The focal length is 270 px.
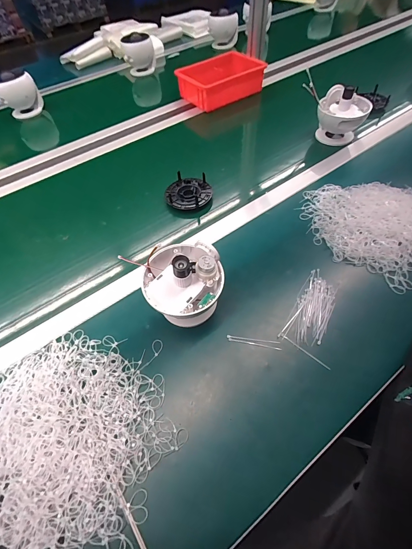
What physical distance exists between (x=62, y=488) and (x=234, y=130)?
3.123 feet

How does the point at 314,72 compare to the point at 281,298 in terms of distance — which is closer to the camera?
the point at 281,298

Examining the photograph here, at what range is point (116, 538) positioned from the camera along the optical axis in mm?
284

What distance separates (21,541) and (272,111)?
1.07 m

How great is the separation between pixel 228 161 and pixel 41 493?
914mm

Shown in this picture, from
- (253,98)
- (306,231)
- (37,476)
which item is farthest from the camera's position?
(253,98)

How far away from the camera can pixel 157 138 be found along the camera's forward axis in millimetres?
782

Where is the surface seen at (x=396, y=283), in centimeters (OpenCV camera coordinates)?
(31.4, 1.6, 44.3)

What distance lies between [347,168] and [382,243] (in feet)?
0.86

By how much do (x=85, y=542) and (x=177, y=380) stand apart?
18.8 cm

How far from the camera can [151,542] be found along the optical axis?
0.28 meters

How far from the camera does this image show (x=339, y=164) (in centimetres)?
63.8

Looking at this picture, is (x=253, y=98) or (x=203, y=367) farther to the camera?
(x=253, y=98)

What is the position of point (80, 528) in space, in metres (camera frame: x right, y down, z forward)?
(-0.137, 0.276, 0.288)

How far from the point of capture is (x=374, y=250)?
0.47m

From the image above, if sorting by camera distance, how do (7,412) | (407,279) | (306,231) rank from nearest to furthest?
(7,412) < (407,279) < (306,231)

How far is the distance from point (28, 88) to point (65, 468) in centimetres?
102.4

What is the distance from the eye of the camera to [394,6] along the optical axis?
177.6 cm

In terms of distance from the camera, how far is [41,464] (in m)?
0.31

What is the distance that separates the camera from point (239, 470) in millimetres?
316

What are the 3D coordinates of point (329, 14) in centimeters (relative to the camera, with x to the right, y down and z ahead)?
(58.4, -123.3, 128.2)

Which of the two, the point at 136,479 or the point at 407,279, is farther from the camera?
the point at 407,279

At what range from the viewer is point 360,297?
0.43 m
